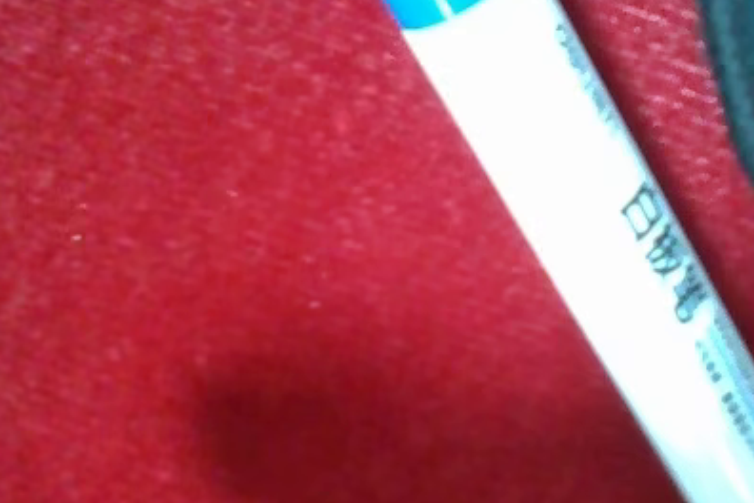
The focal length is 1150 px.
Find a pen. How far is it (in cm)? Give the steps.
Location: (604, 202)
Edge pixels: (527, 240), (647, 167)
Apparent size = sqrt((647 - 527)**2 + (240 - 167)**2) = 140 px
True size ~ 1.6 cm
Depth = focal length * true size / apparent size = 1150 * 1.6 / 140 = 13.1 cm
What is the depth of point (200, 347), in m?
0.15
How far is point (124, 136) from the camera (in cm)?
13.5
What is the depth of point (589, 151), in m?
0.12
